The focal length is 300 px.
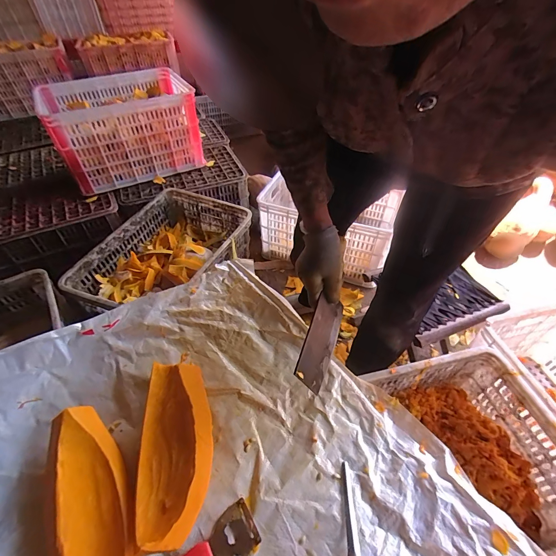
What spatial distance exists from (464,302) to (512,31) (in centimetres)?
83.6

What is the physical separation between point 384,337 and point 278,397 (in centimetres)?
26.2

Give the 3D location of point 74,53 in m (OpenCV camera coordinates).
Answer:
(-1.186, -1.309, 1.775)

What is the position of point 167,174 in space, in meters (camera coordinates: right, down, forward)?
(-0.466, -0.436, 1.285)

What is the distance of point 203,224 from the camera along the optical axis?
124.4 centimetres

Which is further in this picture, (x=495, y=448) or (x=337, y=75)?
(x=495, y=448)

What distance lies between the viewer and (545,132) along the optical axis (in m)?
0.192

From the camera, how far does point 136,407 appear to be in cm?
54.5

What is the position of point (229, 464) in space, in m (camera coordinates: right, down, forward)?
(-0.077, 0.294, 0.480)

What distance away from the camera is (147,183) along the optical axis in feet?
4.149

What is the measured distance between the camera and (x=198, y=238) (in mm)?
1265

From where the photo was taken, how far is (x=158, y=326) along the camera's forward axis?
64.0 cm

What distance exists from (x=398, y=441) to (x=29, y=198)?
148.4cm

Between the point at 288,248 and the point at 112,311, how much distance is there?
0.773 metres

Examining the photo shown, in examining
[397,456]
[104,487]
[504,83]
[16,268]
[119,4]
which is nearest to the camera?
[504,83]

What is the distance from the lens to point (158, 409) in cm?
50.3

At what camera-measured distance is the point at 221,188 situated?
1274mm

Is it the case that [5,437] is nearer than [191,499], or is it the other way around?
[191,499]

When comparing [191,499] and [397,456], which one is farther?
[397,456]

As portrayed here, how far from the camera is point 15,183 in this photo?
1.256 m

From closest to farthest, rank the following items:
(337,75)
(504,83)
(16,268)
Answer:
(504,83) → (337,75) → (16,268)

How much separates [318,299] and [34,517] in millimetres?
518

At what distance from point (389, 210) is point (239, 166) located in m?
0.689
